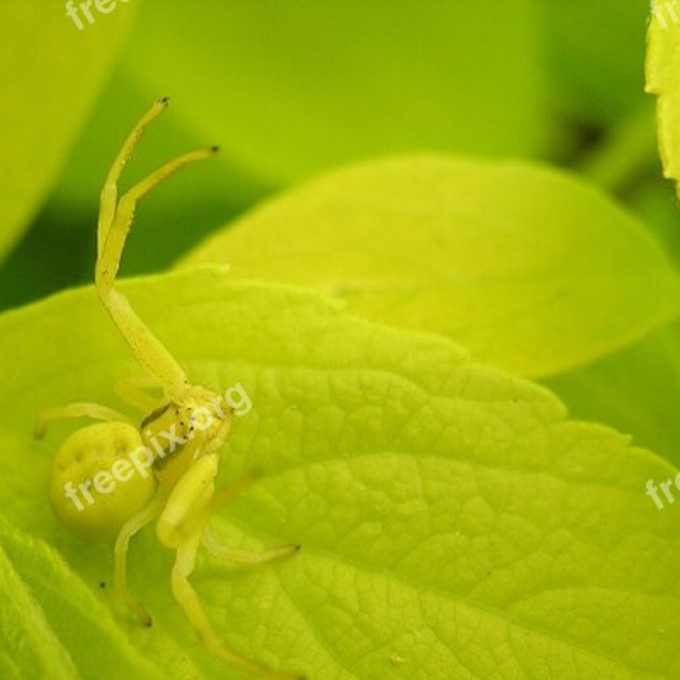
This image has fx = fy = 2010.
how far away is the crab spider seen at column 141, row 446 from the camera in this shot
Report lengths in mm.
73
distance camera the green leaf seen at column 419, row 577
Report lengths in mm.
64
